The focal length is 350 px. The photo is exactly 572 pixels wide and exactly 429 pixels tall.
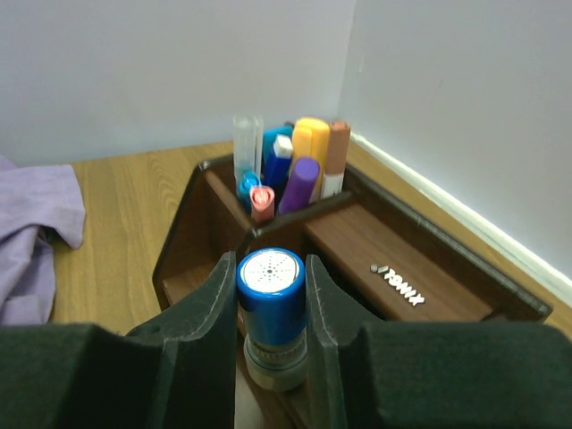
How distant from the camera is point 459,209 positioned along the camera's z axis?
1.532 ft

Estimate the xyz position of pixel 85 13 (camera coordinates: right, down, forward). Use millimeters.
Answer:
(-255, -254, 436)

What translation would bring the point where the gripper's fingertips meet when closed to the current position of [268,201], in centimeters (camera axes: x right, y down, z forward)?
(-0.4, -2.7, 2.5)

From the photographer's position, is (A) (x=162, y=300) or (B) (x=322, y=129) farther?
(A) (x=162, y=300)

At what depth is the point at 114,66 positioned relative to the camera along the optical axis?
0.482 m

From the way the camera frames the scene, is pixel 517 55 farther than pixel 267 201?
Yes

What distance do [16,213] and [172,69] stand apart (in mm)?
290

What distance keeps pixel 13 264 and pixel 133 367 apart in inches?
12.22

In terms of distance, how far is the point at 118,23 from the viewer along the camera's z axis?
456mm

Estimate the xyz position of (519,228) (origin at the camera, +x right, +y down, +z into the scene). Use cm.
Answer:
(27.2, 1.4, 40.8)

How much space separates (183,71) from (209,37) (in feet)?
0.206

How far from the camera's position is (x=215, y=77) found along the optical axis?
1.808 ft

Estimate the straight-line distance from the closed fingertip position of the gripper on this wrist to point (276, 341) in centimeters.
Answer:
3.2

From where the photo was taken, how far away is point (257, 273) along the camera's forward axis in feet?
0.418

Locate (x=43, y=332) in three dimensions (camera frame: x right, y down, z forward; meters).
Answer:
(-0.024, 0.011, 0.034)

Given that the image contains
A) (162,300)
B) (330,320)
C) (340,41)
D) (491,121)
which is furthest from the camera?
(340,41)

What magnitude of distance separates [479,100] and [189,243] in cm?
37.9

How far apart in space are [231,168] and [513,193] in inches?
13.54

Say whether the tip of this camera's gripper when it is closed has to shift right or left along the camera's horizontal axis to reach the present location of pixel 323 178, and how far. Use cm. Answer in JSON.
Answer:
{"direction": "right", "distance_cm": 2.7}

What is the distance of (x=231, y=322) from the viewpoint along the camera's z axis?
0.356ft

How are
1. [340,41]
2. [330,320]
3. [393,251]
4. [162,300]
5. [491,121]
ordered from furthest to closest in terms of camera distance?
[340,41], [491,121], [162,300], [393,251], [330,320]

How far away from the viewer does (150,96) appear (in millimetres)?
526

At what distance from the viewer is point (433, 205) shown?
0.455 m

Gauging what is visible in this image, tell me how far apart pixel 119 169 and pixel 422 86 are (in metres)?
0.438

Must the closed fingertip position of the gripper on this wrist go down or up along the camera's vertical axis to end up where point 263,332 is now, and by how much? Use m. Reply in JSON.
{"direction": "down", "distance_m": 0.024}

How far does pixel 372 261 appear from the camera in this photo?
175mm

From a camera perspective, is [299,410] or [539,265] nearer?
[299,410]
